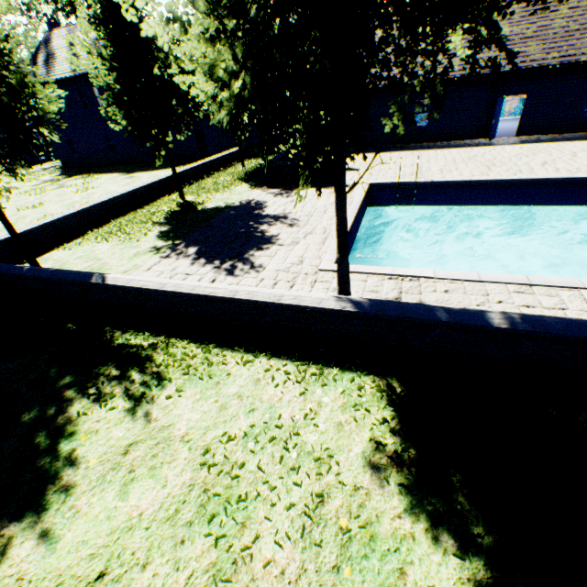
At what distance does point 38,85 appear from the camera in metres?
6.99

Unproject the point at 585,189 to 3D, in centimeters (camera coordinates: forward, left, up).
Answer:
(1066, -1061, 378)

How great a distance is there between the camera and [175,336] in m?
5.53

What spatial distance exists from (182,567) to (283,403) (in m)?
1.91

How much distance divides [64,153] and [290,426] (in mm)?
38478

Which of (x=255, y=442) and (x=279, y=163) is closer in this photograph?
(x=255, y=442)

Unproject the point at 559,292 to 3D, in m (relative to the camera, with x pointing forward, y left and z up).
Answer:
(5.39, -4.88, 0.03)

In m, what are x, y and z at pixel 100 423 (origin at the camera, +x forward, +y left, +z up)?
(4.10, 2.70, -1.81)

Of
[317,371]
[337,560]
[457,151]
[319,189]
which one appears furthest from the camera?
[457,151]

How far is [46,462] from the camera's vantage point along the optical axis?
12.1 feet

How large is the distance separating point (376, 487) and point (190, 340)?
3.71m

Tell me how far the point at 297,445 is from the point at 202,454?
1150 millimetres

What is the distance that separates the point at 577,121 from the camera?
55.2 ft

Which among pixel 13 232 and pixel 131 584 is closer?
pixel 131 584

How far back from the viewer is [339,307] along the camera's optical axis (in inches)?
174

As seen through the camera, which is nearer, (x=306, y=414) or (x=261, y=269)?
(x=306, y=414)

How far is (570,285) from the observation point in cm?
543

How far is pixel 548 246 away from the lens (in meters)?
10.8

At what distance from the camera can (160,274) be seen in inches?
303

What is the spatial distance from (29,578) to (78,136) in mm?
35981

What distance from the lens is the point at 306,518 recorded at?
2920 mm

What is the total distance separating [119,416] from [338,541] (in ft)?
10.7

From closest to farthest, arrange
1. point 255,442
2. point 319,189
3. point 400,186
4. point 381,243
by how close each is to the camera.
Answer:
1. point 255,442
2. point 319,189
3. point 400,186
4. point 381,243
